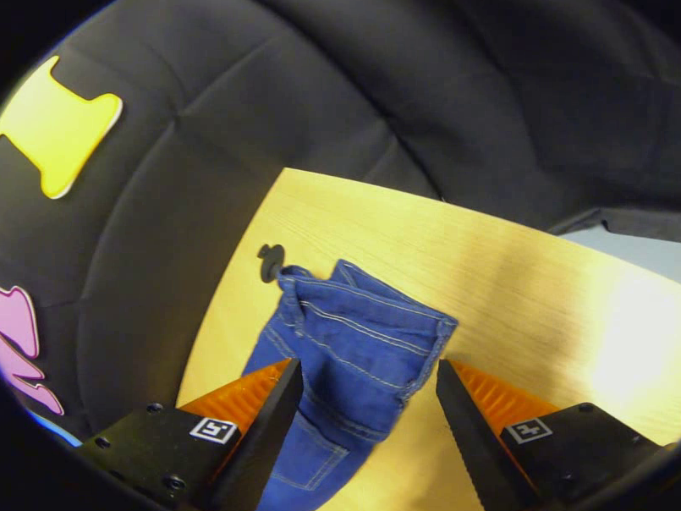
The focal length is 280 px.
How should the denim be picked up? Pinch a fold of the fabric firmly between the jaws and lift it slowly.
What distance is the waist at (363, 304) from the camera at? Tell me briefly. Depth: 200 millimeters.
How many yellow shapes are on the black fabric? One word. One
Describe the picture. A gripper's two jaws reach over a folded piece of blue denim on a light wooden surface, with black fabric behind it bearing colourful shapes.
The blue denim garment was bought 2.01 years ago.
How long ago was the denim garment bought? 2.01 years ago
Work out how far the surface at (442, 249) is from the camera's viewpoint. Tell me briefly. Maybe 187 millimeters.
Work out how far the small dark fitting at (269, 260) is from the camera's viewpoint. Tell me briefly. Maybe 348 millimeters.
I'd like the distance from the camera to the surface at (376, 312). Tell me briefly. Approximately 192 millimeters.
